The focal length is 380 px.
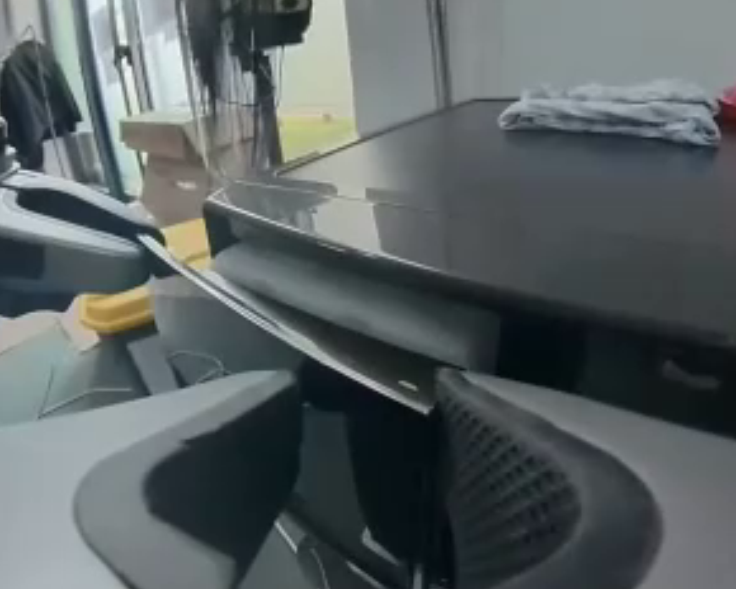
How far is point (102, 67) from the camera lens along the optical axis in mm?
2070

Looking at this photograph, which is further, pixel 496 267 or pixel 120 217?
pixel 120 217

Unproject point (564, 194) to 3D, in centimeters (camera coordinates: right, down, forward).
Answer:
(9.9, -4.6, 17.4)

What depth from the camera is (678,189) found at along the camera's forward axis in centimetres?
16.2

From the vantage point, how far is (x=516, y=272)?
0.127 metres

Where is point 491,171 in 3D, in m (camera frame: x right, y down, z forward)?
(0.070, -0.066, 0.199)

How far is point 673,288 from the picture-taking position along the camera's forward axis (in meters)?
0.105

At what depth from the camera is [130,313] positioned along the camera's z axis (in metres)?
0.672

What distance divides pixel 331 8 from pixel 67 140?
288.7cm

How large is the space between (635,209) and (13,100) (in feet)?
11.509

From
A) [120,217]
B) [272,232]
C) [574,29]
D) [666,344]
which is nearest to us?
[666,344]

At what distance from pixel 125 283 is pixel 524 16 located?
0.849 metres

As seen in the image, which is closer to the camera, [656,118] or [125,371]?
[656,118]

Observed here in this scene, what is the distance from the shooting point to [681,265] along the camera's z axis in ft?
0.371

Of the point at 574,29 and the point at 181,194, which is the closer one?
the point at 574,29

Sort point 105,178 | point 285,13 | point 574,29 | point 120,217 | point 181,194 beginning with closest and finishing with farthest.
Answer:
point 120,217 < point 574,29 < point 285,13 < point 181,194 < point 105,178

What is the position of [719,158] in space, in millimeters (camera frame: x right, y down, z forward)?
(237, -73, 191)

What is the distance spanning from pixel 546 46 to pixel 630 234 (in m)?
0.744

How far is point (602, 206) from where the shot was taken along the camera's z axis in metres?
0.160

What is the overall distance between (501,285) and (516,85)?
0.791 meters

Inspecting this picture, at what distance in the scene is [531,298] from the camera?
0.115 meters

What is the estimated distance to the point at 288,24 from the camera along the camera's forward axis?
702 mm

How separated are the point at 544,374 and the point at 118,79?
9.412 ft
